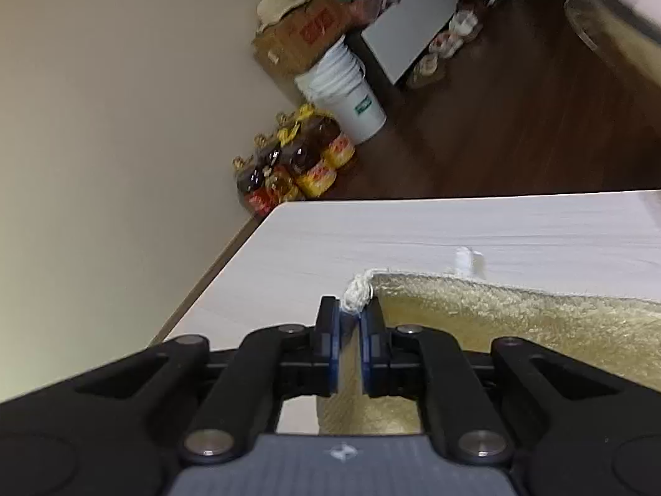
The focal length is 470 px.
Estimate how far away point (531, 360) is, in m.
0.083
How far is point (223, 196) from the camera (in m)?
1.986
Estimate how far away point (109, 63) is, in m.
1.637
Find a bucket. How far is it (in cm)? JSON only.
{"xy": [343, 96], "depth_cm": 207.2}
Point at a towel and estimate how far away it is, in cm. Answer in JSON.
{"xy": [623, 339], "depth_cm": 20.7}
